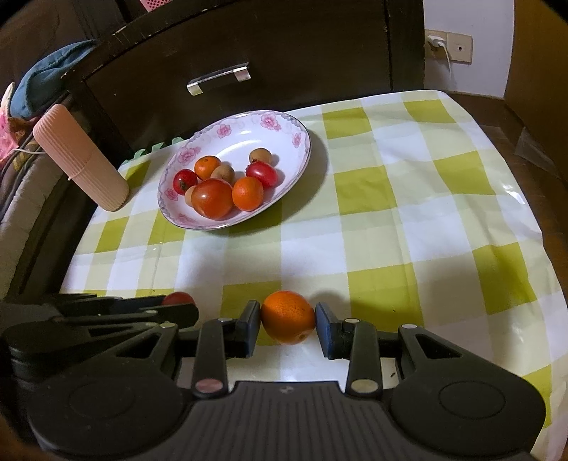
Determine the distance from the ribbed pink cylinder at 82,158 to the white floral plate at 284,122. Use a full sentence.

distance from the ribbed pink cylinder at 82,158 to the white floral plate at 284,122 is roughly 27.2 cm

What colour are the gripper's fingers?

The gripper's fingers are black.

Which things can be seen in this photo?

There is a floral plate of round fruit-like items, an orange ball-shaped item held by a black gripper, a checked cloth, a pink cylinder, a dark case with a metal handle and a wall outlet.

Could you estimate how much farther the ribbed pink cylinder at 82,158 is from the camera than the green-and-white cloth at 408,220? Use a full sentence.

Behind the green-and-white cloth at 408,220, at a greater camera distance, sits the ribbed pink cylinder at 82,158, by 3.7 cm.

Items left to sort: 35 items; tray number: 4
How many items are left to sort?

There are 35 items left to sort.

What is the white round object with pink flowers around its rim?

A plate

